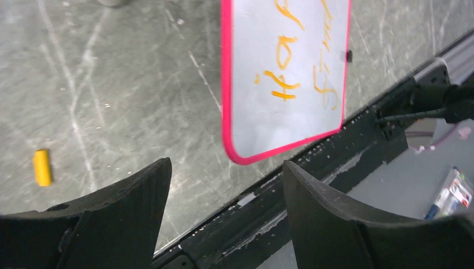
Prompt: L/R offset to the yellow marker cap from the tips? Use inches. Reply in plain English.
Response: The arm's lateral step to align the jaws with the yellow marker cap is 8.6 in to the left.

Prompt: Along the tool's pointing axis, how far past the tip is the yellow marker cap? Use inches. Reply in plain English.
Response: The forward offset of the yellow marker cap from the gripper's fingertips along the approach axis is 2.6 in.

